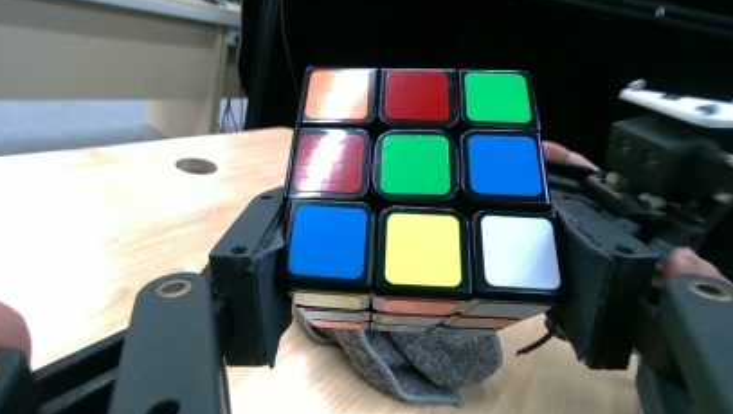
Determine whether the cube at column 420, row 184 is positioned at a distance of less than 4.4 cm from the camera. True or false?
false

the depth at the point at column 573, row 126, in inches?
43.0 in

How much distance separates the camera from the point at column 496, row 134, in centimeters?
9.4 cm

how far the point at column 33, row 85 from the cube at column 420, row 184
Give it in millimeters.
1668 mm

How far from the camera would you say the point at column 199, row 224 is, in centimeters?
38.2 cm

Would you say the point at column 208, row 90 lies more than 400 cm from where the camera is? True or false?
false

